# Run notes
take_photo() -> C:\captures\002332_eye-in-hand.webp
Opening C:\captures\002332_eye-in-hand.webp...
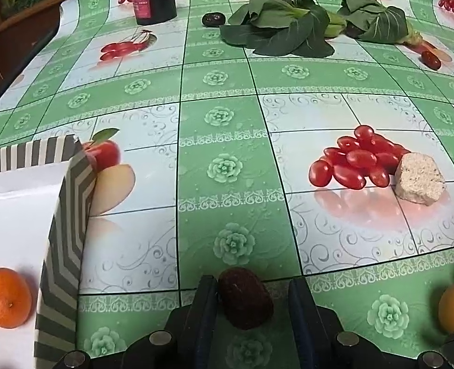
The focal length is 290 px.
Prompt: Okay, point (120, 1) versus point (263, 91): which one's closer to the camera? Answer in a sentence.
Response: Point (120, 1) and point (263, 91) differ in depth, and the closer of them is point (263, 91).

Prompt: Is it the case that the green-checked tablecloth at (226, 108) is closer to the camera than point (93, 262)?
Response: No.

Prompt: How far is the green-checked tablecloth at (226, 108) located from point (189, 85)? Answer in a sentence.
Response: The actual distance between the green-checked tablecloth at (226, 108) and point (189, 85) is close to 4.7 cm.

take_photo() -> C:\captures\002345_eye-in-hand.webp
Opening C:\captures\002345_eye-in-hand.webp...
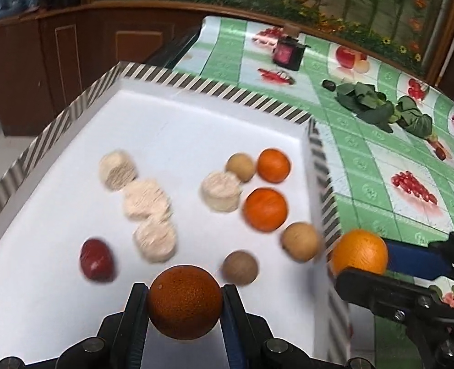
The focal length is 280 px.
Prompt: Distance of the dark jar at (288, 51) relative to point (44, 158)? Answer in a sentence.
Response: A straight line from point (44, 158) to the dark jar at (288, 51) would be 48.2 cm long.

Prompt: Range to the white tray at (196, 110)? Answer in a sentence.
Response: The camera is separated from the white tray at (196, 110) by 31.1 cm.

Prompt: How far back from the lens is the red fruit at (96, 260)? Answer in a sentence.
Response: From the viewpoint of this photo, the red fruit at (96, 260) is 14.1 cm away.

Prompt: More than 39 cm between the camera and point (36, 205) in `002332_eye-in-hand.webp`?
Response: No.

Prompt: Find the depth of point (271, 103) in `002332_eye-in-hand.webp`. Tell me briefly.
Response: From the lens, point (271, 103) in `002332_eye-in-hand.webp` is about 20.8 cm away.

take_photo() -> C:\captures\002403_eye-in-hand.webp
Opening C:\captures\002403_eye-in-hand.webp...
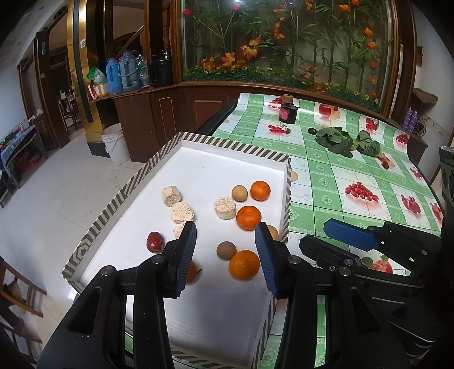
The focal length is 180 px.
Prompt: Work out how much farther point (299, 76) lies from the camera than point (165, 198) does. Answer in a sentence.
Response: How much farther point (299, 76) is than point (165, 198) from the camera: 83.9 cm.

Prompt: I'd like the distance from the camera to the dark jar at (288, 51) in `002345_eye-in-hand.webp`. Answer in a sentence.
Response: From where the picture was taken, the dark jar at (288, 51) in `002345_eye-in-hand.webp` is about 50.9 cm away.

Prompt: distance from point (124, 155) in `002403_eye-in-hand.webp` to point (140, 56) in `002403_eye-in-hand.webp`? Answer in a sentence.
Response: A string stretched from point (124, 155) in `002403_eye-in-hand.webp` to point (140, 56) in `002403_eye-in-hand.webp` would measure 105.2 cm.

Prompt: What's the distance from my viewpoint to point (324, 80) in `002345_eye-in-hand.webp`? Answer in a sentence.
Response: Looking through the camera, point (324, 80) in `002345_eye-in-hand.webp` is about 50.0 cm away.

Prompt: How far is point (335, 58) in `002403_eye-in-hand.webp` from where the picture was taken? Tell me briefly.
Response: Measured from the camera, point (335, 58) in `002403_eye-in-hand.webp` is 89.0 cm away.

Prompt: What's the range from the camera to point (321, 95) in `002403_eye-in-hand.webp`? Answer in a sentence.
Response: The photo places point (321, 95) in `002403_eye-in-hand.webp` at a depth of 106.7 cm.

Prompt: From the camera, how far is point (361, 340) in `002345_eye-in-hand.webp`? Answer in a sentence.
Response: The distance from the camera to point (361, 340) in `002345_eye-in-hand.webp` is 16.6 cm.

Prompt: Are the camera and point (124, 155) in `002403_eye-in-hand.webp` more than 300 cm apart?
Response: No.

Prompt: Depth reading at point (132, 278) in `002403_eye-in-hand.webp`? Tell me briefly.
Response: The depth of point (132, 278) in `002403_eye-in-hand.webp` is 6.7 cm.

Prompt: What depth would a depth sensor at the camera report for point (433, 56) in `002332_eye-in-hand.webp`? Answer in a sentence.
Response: Looking through the camera, point (433, 56) in `002332_eye-in-hand.webp` is about 25.4 cm away.

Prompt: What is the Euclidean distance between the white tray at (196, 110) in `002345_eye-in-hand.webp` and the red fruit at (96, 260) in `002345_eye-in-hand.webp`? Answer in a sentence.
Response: The white tray at (196, 110) in `002345_eye-in-hand.webp` and the red fruit at (96, 260) in `002345_eye-in-hand.webp` sit about 21.5 cm from each other.

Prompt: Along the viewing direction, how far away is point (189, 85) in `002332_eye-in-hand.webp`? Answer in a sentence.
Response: The range from the camera to point (189, 85) in `002332_eye-in-hand.webp` is 23.0 cm.

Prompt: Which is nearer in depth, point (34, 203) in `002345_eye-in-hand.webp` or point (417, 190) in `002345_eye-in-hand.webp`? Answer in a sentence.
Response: In the depth comparison of point (34, 203) in `002345_eye-in-hand.webp` and point (417, 190) in `002345_eye-in-hand.webp`, the closer one is point (34, 203) in `002345_eye-in-hand.webp`.

